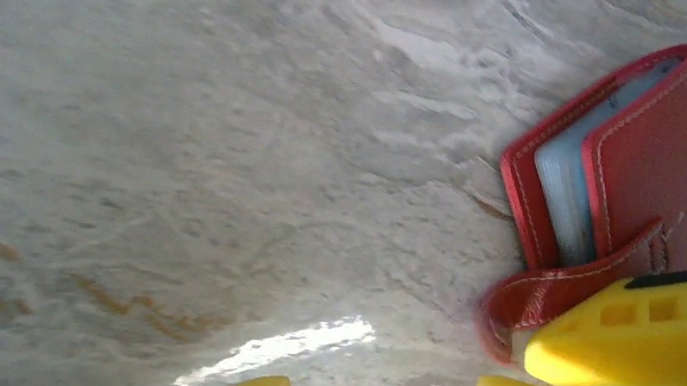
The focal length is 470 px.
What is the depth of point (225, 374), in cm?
11.0
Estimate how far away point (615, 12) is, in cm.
15.6
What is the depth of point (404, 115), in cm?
12.2
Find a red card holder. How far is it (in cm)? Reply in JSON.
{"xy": [644, 159], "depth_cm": 14.1}
